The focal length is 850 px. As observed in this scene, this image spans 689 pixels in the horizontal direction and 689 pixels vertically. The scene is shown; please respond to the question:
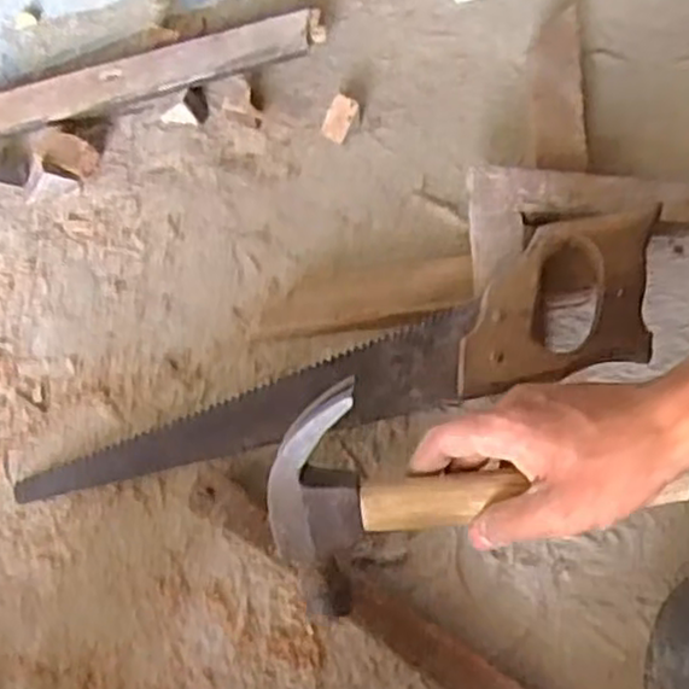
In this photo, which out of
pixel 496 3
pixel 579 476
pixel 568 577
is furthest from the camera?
pixel 496 3

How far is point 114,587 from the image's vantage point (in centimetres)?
51.9

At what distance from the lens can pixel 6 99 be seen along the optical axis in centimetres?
66.7

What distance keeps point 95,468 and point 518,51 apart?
453 mm

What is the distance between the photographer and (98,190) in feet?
2.169

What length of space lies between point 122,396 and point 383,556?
0.679 feet

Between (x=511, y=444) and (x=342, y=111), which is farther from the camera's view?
(x=342, y=111)

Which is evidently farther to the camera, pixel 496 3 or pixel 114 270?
pixel 496 3

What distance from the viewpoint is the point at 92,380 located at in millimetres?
587

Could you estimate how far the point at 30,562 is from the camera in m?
0.529

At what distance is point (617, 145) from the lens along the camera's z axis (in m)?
0.655

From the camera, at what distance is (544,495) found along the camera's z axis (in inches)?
15.22

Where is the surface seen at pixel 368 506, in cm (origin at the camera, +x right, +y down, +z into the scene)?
(1.2, 8.4, 42.9)

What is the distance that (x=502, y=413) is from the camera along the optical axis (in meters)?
0.401

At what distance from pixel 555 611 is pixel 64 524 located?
0.313 m

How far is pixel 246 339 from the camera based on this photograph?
0.589 meters

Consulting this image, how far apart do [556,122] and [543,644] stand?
14.16 inches

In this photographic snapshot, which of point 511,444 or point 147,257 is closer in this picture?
point 511,444

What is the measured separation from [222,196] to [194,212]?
0.024m

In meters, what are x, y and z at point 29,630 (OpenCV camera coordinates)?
(-0.192, 0.175, 0.507)

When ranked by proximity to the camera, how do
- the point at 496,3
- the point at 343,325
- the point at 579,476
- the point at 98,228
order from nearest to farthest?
the point at 579,476 → the point at 343,325 → the point at 98,228 → the point at 496,3

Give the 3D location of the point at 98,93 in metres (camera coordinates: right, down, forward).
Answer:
(-0.178, -0.176, 0.671)

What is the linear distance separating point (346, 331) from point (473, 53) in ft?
0.861
